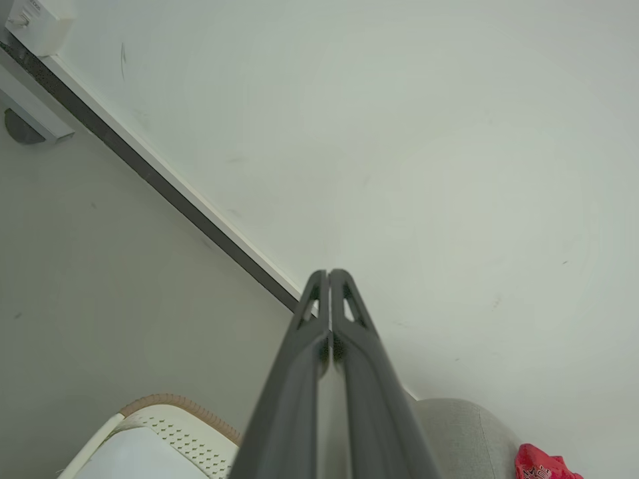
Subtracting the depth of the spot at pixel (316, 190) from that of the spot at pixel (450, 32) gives -6.3 in.
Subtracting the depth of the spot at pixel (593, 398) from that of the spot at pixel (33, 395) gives -18.7 in.
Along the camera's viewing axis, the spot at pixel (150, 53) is 23.1 in out.
